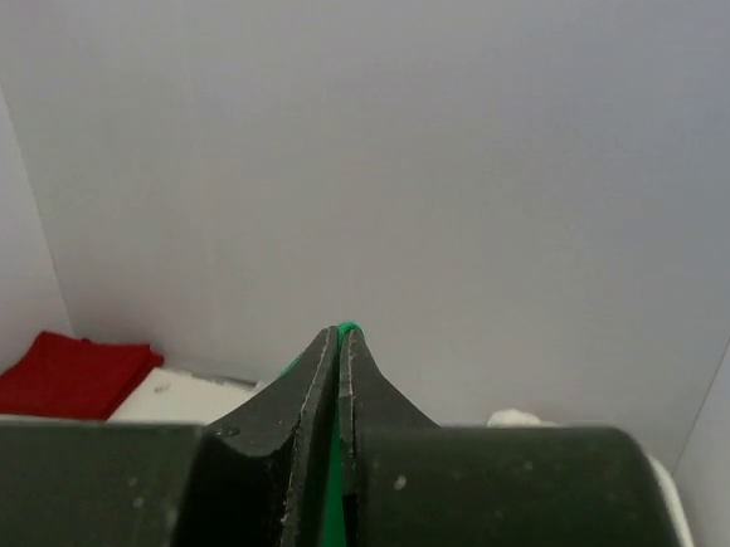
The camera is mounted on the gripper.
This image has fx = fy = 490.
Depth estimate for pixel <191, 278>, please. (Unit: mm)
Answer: 934 mm
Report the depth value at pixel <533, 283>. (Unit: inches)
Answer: 28.2 in
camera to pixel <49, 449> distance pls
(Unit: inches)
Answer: 1.3 in
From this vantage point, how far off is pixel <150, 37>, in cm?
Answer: 75.5 cm
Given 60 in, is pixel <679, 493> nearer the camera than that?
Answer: Yes
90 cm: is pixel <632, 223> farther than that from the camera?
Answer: No
